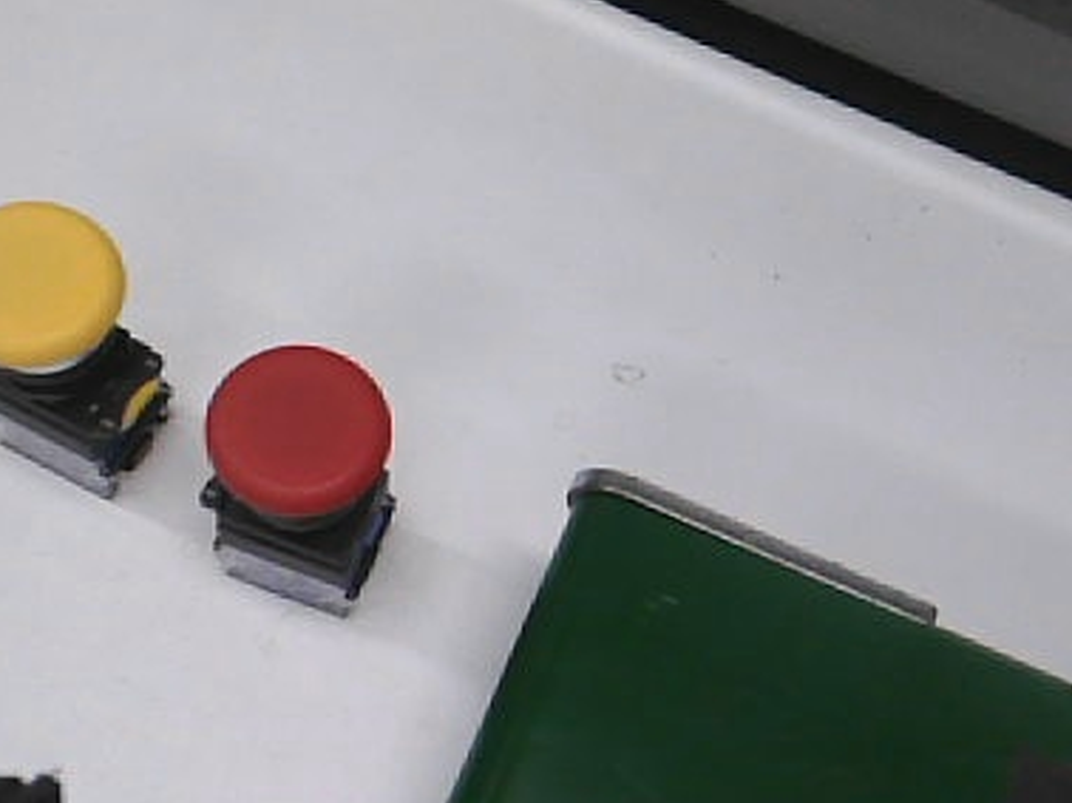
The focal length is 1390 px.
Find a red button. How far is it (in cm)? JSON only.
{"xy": [299, 418], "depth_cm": 28.7}
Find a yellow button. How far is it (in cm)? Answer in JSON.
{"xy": [29, 285], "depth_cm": 28.9}
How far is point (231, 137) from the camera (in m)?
0.40
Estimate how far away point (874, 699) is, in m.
0.29
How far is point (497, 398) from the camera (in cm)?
37.8
